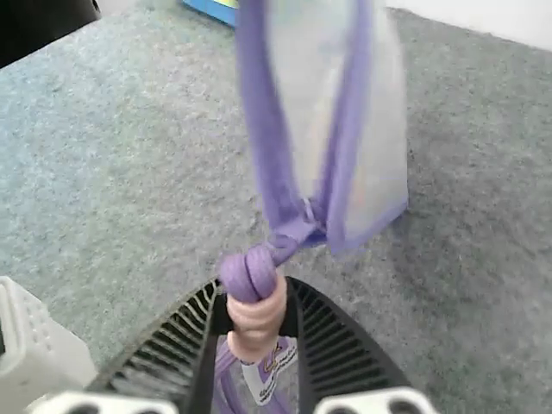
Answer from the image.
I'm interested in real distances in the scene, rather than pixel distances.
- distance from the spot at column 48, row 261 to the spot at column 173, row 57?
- It's about 29.5 cm.
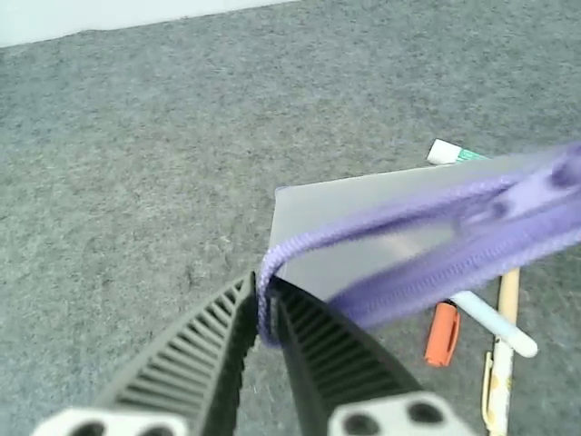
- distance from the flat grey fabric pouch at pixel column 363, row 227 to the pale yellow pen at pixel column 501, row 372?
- It's about 19.3 cm.
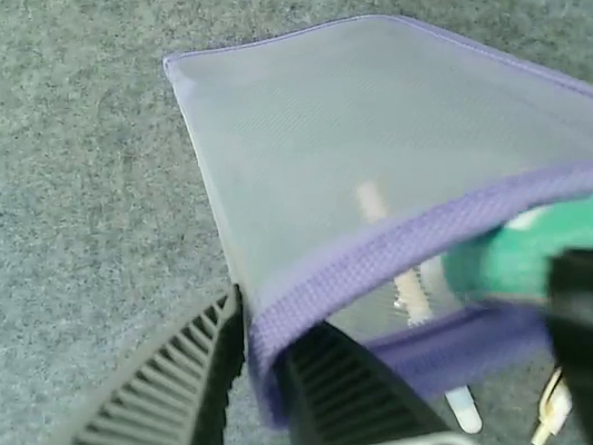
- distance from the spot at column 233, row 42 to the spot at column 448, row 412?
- It's about 23.4 cm.
